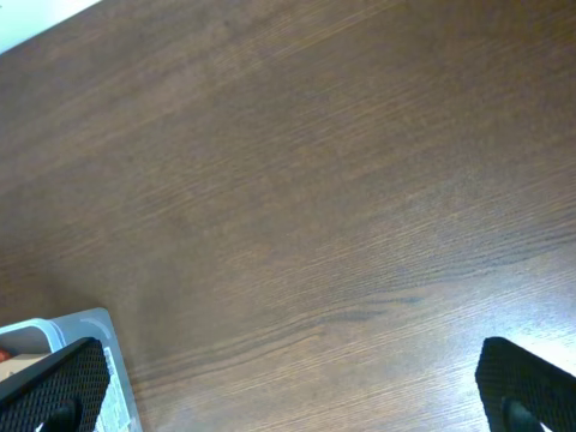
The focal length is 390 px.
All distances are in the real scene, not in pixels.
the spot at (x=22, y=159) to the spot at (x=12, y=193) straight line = 0.042 metres
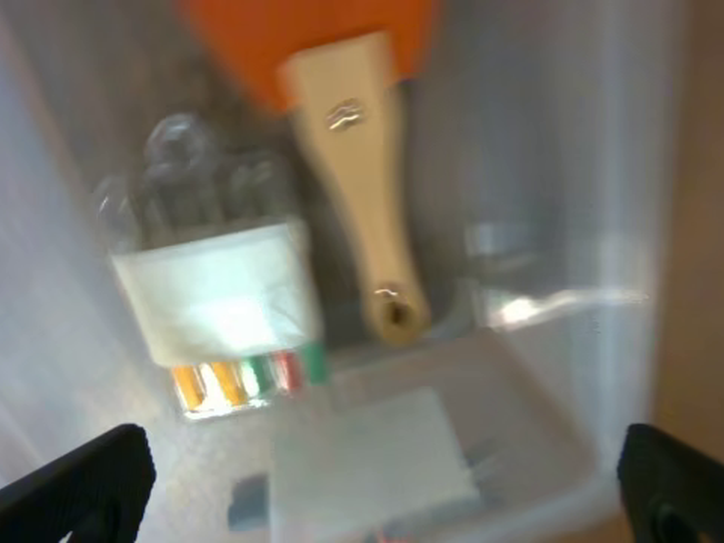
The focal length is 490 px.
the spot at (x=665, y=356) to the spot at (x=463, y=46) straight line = 0.223 metres
